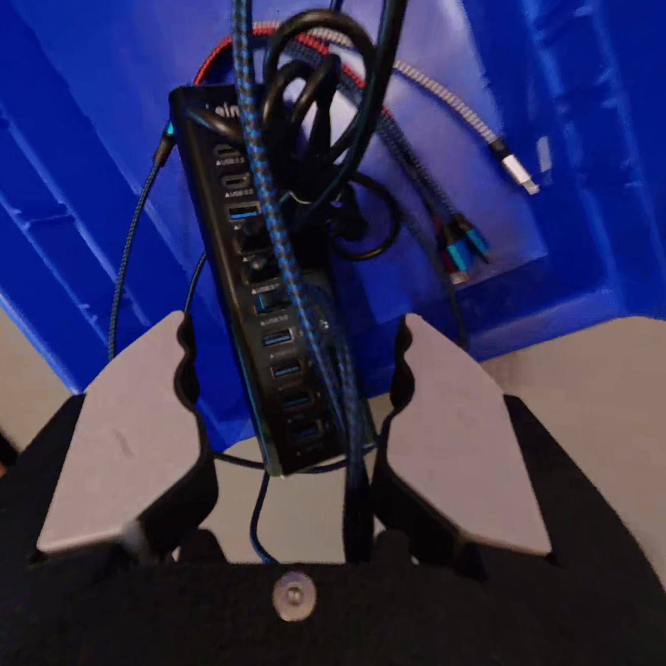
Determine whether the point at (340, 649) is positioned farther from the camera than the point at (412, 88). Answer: No
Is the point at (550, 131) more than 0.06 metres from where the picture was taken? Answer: Yes
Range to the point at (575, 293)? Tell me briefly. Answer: It's roughly 0.157 metres from the lens.
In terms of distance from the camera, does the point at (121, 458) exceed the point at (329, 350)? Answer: No
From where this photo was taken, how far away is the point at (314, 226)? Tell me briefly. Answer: The point at (314, 226) sits about 0.145 metres away.
